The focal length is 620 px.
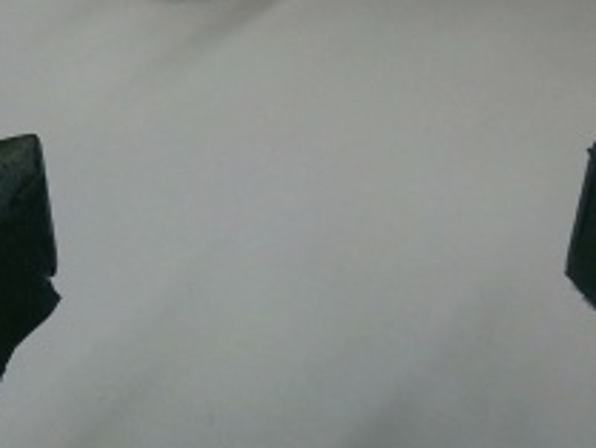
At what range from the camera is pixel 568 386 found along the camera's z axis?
14.2 cm

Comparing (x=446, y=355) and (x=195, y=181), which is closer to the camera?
(x=446, y=355)

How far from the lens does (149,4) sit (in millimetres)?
301

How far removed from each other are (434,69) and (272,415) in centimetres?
14.5

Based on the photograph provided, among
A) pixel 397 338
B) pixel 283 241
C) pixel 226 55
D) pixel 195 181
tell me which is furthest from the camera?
pixel 226 55

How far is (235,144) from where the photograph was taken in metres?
0.217

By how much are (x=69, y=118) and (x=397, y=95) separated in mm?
128

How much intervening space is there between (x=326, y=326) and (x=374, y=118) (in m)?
0.086

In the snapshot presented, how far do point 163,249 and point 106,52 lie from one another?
0.428 feet

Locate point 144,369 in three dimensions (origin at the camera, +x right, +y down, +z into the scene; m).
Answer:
(-0.040, 0.037, 0.158)

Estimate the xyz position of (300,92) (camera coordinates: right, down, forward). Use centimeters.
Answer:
(0.1, -5.0, 23.2)

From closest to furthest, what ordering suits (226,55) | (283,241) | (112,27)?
(283,241), (226,55), (112,27)

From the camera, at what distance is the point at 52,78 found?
0.865ft

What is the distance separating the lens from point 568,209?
0.584 feet

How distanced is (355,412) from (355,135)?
0.328 ft

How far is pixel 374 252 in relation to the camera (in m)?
0.176

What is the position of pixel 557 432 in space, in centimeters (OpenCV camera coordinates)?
(5.5, 4.4, 13.6)

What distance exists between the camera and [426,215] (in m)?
0.183

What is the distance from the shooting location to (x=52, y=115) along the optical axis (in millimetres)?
244

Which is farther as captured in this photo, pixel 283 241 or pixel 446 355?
pixel 283 241

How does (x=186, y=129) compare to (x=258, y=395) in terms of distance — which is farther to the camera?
(x=186, y=129)

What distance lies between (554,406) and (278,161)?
111 mm

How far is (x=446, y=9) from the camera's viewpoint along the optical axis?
26.1cm
